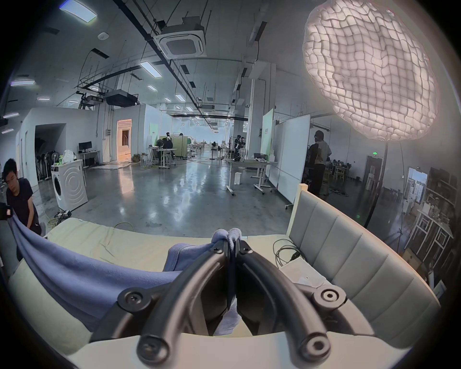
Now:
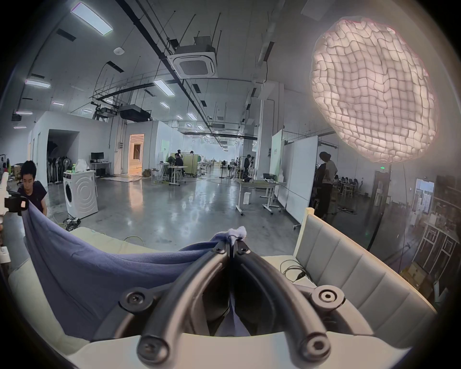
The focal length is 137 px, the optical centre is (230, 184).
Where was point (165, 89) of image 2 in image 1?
[152, 71]
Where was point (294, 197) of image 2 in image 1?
[286, 177]
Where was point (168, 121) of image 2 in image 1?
[156, 104]
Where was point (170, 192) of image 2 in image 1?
[160, 176]
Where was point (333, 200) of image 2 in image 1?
[325, 181]
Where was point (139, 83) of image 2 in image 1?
[125, 67]
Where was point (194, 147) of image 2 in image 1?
[184, 129]
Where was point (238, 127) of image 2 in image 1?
[228, 108]
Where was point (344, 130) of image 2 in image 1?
[339, 103]
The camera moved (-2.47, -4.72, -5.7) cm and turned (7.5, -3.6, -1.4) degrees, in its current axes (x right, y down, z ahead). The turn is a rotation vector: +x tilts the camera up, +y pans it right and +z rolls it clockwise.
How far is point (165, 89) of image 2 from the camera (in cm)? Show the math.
Same point in image 1: (152, 71)
Lens distortion: too large to triangulate
Estimated depth ≈ 355.2 cm
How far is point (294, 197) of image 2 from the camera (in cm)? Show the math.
Same point in image 1: (286, 177)
Lens distortion: too large to triangulate
Estimated depth ≈ 293.6 cm
